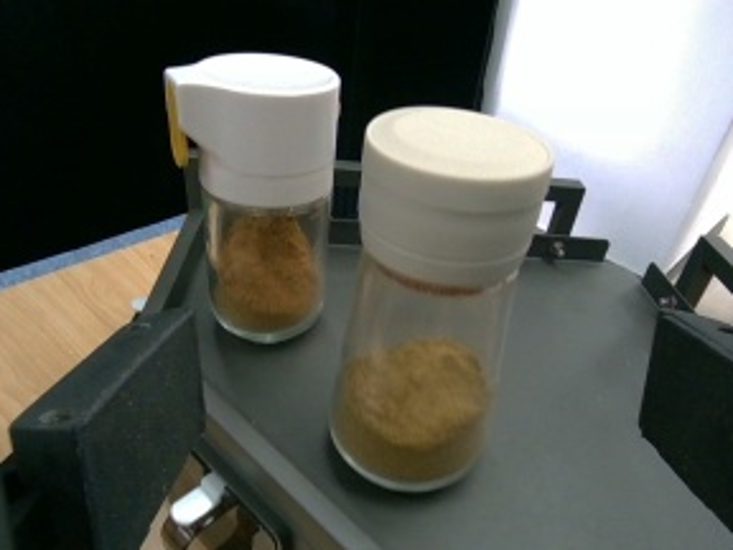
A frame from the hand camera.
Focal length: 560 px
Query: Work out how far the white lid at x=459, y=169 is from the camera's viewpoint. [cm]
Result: 13.5 centimeters.
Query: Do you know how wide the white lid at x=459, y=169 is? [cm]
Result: 4.7 centimeters.
